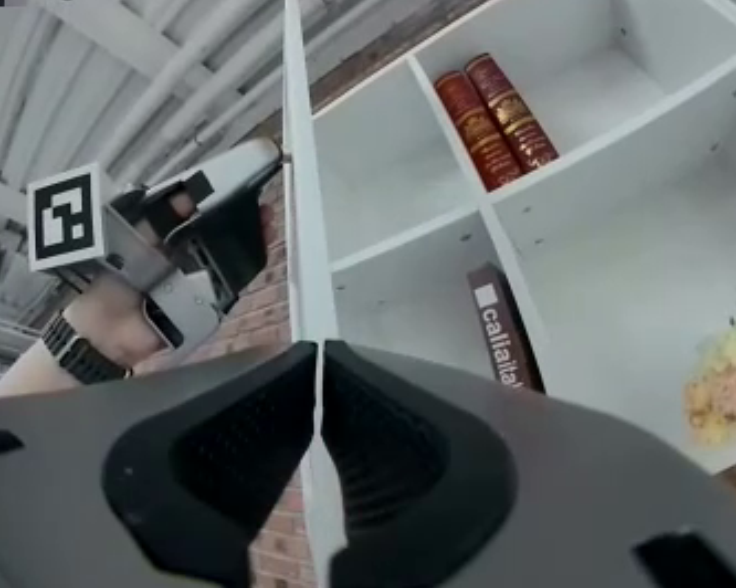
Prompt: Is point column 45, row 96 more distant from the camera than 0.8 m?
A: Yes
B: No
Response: A: Yes

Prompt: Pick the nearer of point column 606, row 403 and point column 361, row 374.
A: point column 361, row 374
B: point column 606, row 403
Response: A: point column 361, row 374

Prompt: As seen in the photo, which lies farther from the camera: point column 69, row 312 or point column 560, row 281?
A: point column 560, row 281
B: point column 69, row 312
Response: A: point column 560, row 281

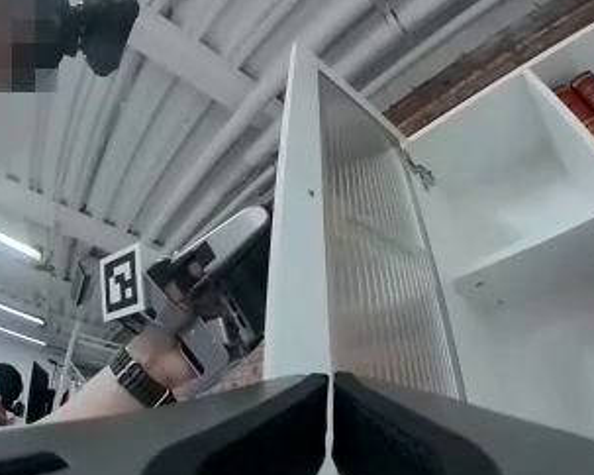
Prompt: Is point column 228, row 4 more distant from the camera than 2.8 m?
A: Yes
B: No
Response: B: No

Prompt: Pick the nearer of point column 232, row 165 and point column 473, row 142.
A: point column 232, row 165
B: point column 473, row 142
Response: B: point column 473, row 142

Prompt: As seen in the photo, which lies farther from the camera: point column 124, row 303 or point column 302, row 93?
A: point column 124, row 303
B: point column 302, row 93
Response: B: point column 302, row 93

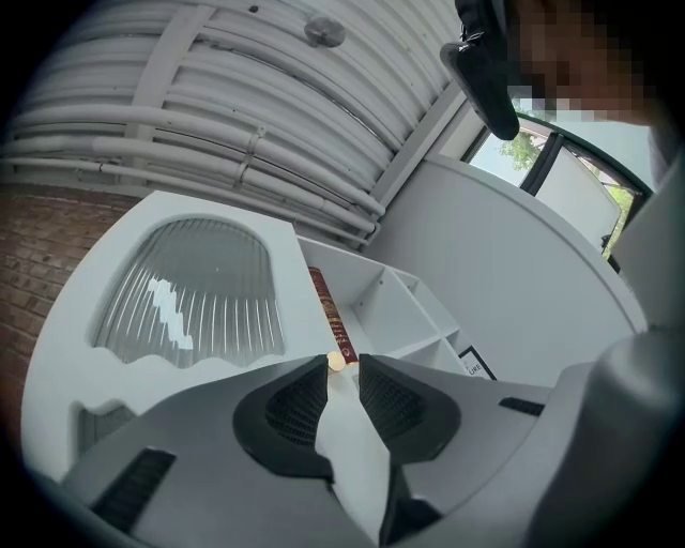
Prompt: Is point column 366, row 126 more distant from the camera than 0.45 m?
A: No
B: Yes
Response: B: Yes

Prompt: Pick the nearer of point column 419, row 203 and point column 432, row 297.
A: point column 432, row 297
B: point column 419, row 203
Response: A: point column 432, row 297

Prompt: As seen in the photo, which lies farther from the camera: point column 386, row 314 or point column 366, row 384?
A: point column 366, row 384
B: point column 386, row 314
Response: B: point column 386, row 314

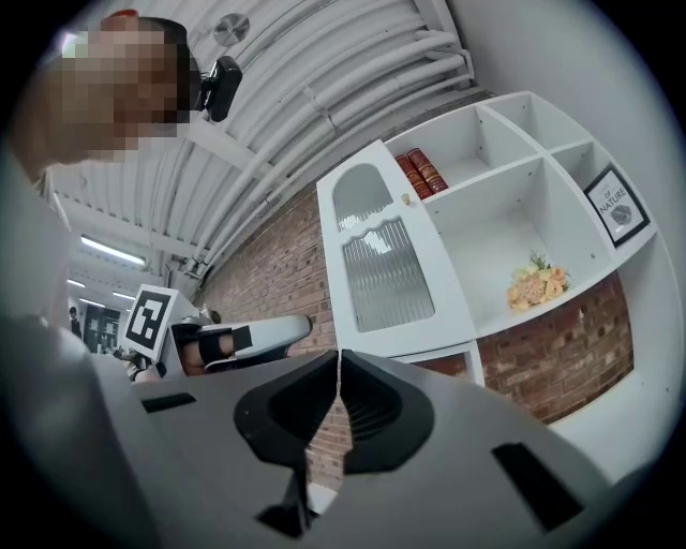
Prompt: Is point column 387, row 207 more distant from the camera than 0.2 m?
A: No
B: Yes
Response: B: Yes

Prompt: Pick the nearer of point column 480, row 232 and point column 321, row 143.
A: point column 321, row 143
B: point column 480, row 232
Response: B: point column 480, row 232

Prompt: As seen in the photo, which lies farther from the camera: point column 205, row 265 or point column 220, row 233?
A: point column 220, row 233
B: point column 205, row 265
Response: B: point column 205, row 265

